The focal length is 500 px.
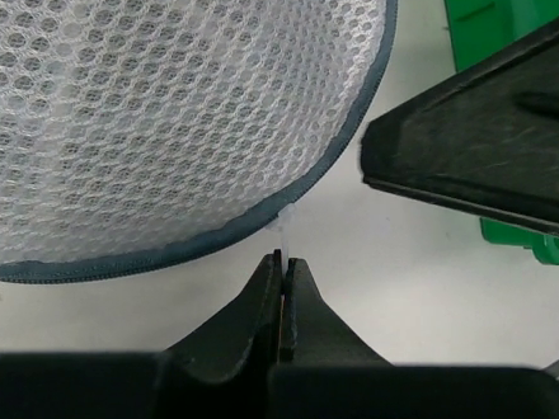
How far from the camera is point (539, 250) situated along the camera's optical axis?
0.330 meters

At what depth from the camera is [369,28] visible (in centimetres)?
14.7

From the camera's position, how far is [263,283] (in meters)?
0.118

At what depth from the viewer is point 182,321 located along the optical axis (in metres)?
0.261

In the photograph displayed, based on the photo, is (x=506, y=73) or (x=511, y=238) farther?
(x=511, y=238)

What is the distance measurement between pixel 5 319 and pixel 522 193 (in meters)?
0.215

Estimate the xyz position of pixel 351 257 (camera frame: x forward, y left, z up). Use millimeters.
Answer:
(317, -46, -30)

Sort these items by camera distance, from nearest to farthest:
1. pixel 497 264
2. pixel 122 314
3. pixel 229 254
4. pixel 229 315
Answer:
pixel 229 315 < pixel 122 314 < pixel 229 254 < pixel 497 264

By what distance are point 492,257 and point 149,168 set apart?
33.1 cm

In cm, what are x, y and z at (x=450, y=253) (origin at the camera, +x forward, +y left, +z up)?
(36.3, -12.7, -3.3)

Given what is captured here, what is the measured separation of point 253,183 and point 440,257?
251 millimetres

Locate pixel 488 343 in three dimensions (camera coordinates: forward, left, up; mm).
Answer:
(381, -164, -105)

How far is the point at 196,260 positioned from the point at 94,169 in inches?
5.68

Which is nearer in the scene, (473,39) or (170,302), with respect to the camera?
(170,302)

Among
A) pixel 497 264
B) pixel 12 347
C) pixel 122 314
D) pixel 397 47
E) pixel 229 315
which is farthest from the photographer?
pixel 497 264

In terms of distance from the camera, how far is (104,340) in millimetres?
242

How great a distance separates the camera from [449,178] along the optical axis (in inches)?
4.15

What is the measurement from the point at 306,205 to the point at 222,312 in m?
0.206

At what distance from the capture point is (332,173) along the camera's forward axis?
313 mm

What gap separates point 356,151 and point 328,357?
0.848 feet

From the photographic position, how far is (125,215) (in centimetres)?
13.5

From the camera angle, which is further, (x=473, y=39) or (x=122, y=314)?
(x=473, y=39)

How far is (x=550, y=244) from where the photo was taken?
32.6cm
